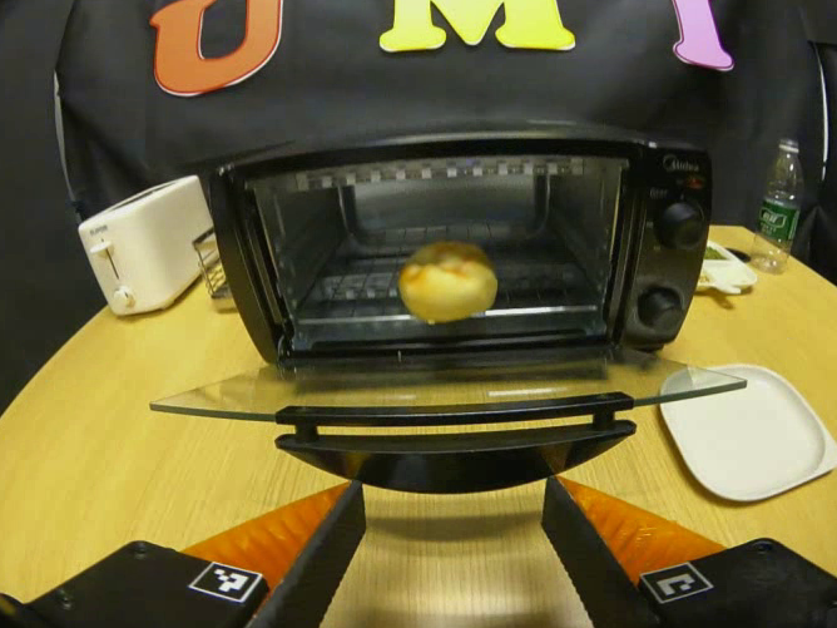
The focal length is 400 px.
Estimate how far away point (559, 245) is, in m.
0.365
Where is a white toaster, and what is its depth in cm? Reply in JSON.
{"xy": [148, 240], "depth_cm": 34.3}
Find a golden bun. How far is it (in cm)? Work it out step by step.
Pixel: (449, 281)
Endpoints: (399, 293), (493, 271)
Size in pixels = √((493 - 399)² + (293 - 271)²) = 97 px
Physical size ≈ 6.2 cm
Distance from the camera = focal length × physical size / size in pixels = 400 × 6.2 / 97 = 25.6 cm
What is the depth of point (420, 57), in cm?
48.0
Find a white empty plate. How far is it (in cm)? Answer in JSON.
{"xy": [747, 431], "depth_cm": 21.8}
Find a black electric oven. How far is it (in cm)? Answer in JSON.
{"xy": [667, 235], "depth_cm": 21.8}
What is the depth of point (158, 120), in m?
0.453
